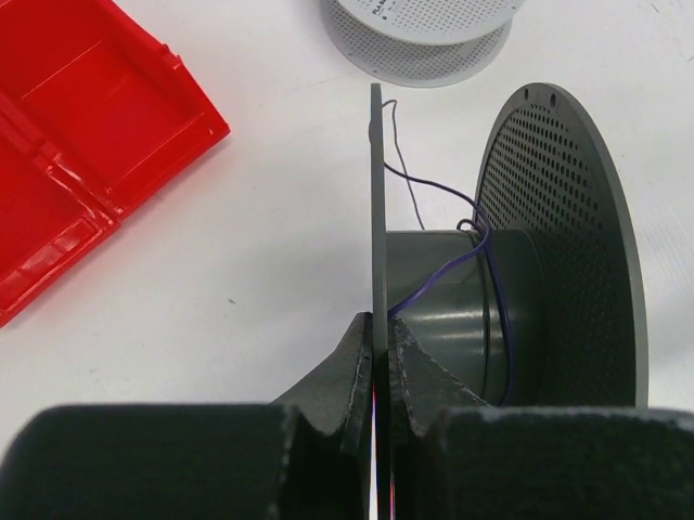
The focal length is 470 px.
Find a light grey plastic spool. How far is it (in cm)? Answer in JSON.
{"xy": [406, 64], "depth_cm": 46.1}
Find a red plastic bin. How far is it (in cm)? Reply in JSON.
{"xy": [73, 116], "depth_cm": 42.9}
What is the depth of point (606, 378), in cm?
12.6
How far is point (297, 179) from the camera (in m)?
0.432
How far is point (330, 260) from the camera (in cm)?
41.8
